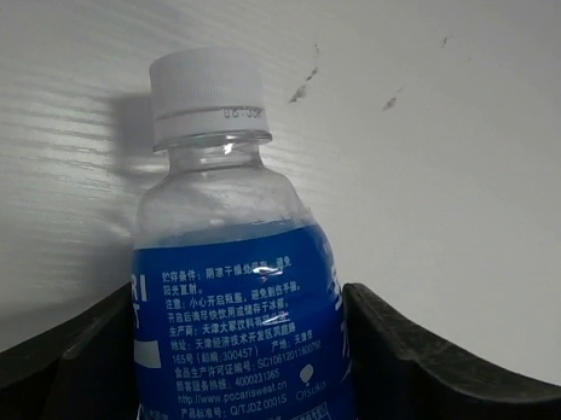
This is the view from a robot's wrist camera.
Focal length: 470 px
Quick one: depth of pixel (335, 210)?
186 millimeters
Pixel (350, 359) is how far from pixel (335, 210)?
68 millimeters
Compute the depth of pixel (190, 106) in camera coordinates.
110 millimeters
